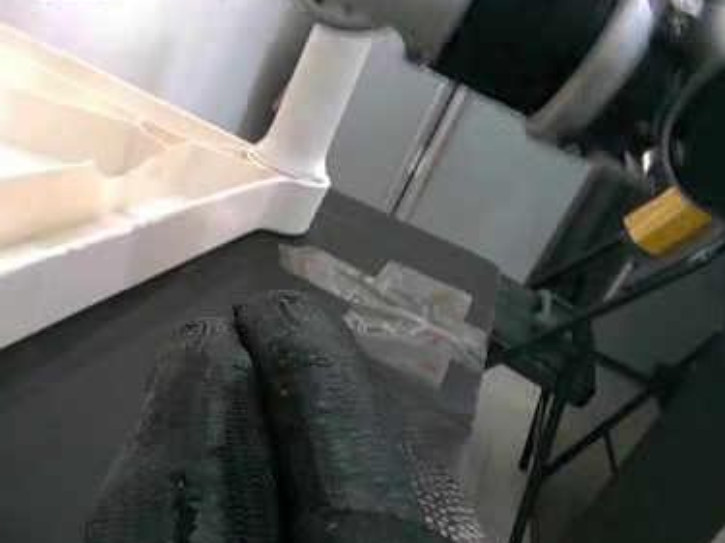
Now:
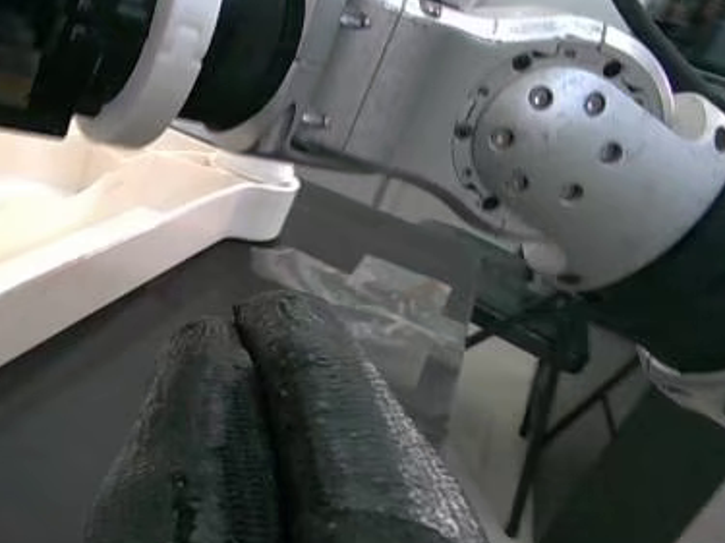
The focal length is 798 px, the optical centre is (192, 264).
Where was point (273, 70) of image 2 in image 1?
moved
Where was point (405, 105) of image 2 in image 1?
moved
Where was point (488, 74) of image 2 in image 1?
moved
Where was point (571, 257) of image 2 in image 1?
moved
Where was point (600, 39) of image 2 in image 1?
moved
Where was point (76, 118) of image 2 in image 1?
moved
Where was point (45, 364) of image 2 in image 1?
[96, 326]
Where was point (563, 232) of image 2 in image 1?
moved
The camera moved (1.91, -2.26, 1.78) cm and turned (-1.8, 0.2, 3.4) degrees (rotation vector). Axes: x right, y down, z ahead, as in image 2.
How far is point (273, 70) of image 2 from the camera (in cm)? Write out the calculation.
In image 1: it moved, so can't triangulate
Depth ≈ 17.3 cm
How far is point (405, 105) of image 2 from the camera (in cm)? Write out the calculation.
In image 1: it moved, so can't triangulate
Depth ≈ 18.9 cm
